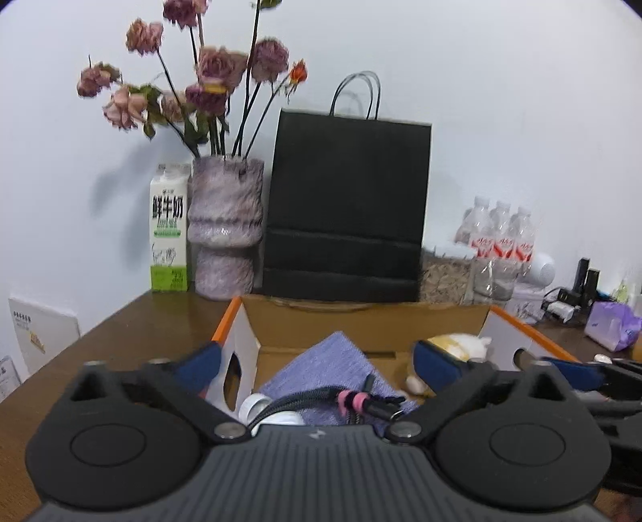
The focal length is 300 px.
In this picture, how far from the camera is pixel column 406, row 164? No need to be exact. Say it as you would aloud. forty-five centimetres
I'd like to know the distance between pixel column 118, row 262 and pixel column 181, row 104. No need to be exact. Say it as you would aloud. forty-one centimetres
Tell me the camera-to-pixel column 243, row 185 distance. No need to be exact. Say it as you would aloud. forty-six centimetres
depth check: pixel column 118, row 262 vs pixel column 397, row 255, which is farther pixel column 118, row 262
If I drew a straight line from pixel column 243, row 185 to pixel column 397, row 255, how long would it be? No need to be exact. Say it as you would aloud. twenty-seven centimetres
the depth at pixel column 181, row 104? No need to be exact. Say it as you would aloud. forty-two centimetres
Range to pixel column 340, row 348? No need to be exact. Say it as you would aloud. twenty-five centimetres
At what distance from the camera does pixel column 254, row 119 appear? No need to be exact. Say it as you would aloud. fifty-three centimetres
